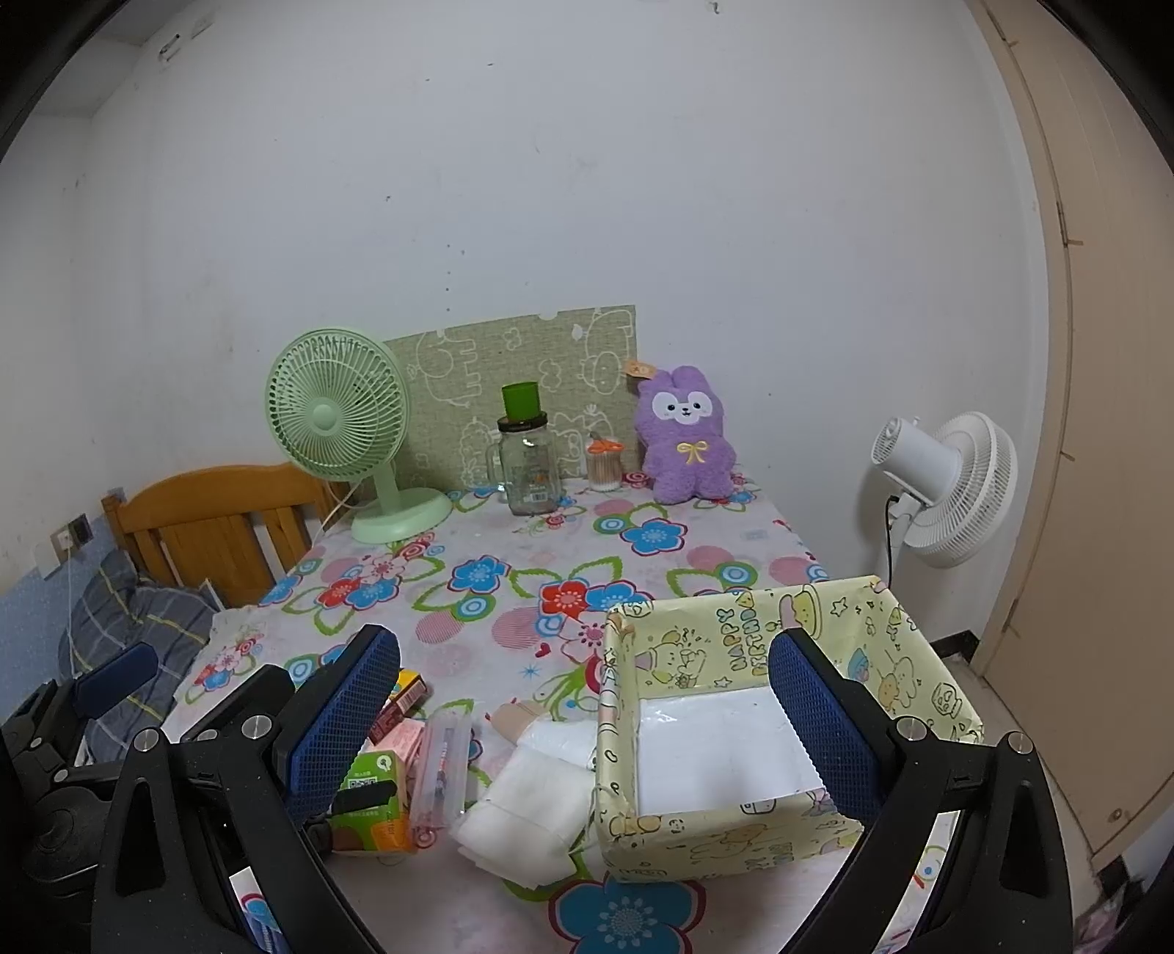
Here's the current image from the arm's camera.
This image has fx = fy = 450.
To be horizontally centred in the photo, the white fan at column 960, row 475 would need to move left.
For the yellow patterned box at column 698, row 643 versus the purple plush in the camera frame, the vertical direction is down.
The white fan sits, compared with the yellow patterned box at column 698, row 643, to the right in the photo.
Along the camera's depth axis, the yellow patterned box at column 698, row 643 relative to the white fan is closer.
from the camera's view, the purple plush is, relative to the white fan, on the left.
